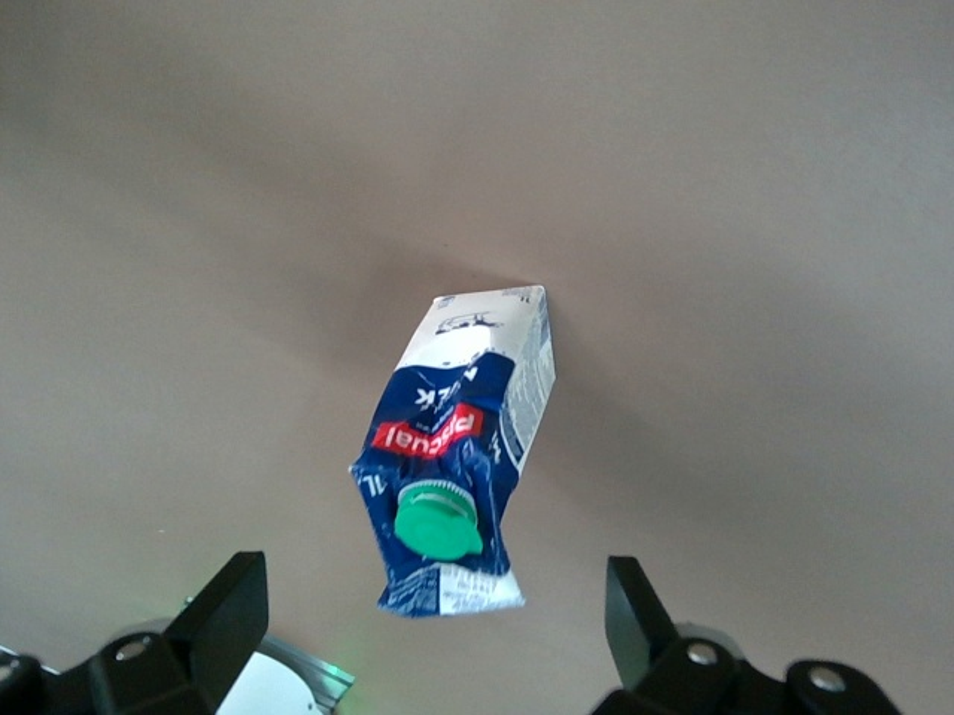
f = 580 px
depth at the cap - 21.3 cm
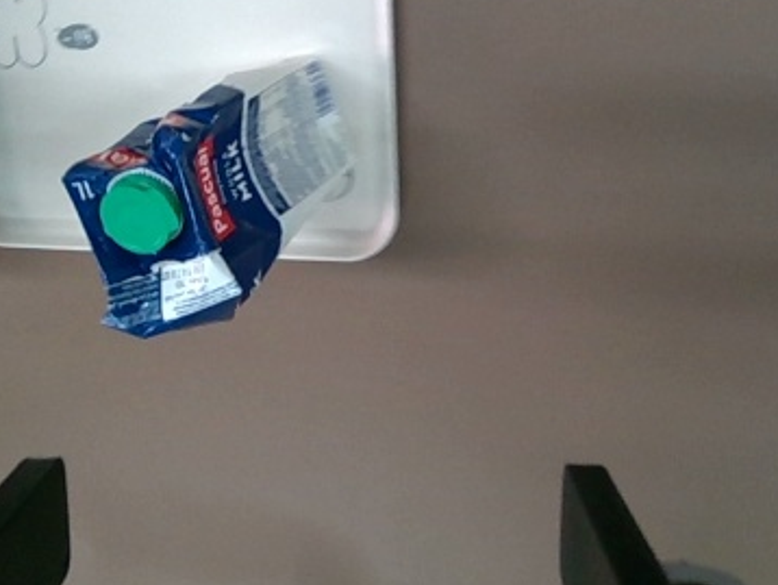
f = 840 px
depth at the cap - 34.8 cm
